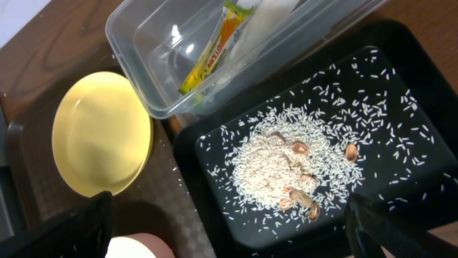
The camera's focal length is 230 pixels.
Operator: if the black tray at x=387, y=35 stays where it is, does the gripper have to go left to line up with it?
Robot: No
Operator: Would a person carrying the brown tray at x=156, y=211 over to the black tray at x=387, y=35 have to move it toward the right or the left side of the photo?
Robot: right
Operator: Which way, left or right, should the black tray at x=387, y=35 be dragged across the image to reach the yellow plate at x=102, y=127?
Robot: left
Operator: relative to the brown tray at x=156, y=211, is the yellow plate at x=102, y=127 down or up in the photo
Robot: up
